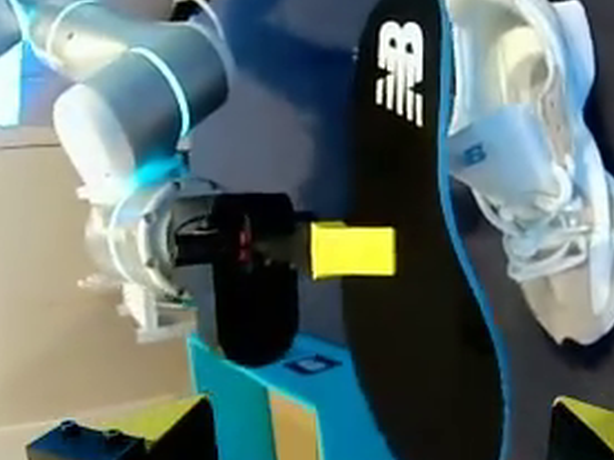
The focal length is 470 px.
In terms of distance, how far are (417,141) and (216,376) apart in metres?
0.665

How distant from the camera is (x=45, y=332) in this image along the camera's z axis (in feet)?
6.996

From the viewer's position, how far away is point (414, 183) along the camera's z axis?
201 millimetres

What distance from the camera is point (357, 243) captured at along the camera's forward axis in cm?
21.7

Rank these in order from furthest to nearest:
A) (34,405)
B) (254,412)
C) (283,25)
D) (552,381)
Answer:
(34,405)
(254,412)
(283,25)
(552,381)

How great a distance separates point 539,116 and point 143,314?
5.923 feet

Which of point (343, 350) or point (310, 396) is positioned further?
point (343, 350)

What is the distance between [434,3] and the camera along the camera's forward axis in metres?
0.196

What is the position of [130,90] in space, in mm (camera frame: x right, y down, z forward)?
(-154, -117, 371)

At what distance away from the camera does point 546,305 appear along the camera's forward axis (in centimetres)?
30.8

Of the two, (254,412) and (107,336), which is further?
(107,336)

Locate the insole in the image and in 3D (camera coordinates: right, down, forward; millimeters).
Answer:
[421, 287], at (50, 25, 201)

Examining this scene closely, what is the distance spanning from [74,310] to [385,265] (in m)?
2.384

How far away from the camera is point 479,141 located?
24.3cm

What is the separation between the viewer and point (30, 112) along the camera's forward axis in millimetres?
1815

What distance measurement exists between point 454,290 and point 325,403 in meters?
0.305

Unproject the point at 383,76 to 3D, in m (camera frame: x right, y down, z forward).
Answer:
(0.036, -0.076, 0.221)

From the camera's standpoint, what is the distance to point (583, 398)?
341mm
